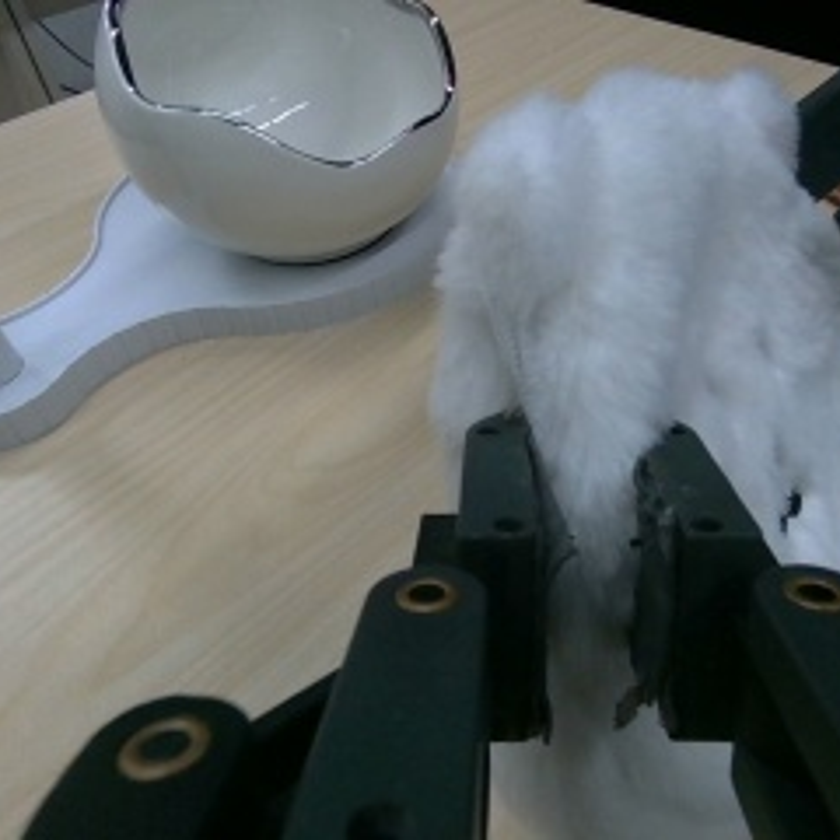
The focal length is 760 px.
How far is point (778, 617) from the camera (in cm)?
6.7
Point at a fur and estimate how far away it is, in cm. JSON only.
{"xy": [652, 285], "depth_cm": 11.2}
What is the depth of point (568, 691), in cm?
9.8
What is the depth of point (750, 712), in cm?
7.4
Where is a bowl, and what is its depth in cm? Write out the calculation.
Position in the image: (260, 159)
Edges: (110, 131), (453, 131)
Span in pixels = 453 - 110 = 343 px
Physical span ≈ 12.1 cm
Depth = focal length · physical span / span in pixels = 760 · 12.1 / 343 = 26.8 cm
